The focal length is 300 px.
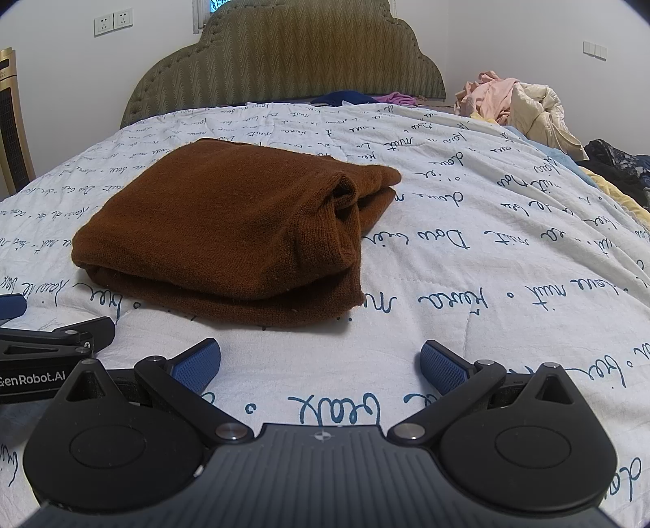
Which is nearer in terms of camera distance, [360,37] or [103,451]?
[103,451]

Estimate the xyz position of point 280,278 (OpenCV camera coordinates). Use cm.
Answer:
(-1.9, 0.3, 14.0)

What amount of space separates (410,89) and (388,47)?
0.362 m

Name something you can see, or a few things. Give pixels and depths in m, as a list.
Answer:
- green padded headboard (284, 61): 1.196 m

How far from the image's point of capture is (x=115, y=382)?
0.070m

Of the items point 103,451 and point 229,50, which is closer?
point 103,451

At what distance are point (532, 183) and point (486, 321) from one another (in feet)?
0.815

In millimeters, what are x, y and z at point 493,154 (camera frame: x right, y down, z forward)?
(250, -170, 366)

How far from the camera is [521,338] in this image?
0.134 meters

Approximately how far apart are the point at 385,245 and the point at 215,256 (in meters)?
0.113

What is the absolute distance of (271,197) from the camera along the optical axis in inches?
6.91

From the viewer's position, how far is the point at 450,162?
13.85 inches

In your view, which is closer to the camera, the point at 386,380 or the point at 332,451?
the point at 332,451

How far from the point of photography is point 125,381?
0.072 metres

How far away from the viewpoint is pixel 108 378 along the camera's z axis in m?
0.065

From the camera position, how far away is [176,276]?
0.489ft

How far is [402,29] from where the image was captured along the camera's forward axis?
1422 millimetres

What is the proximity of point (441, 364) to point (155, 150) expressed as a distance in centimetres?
51.9
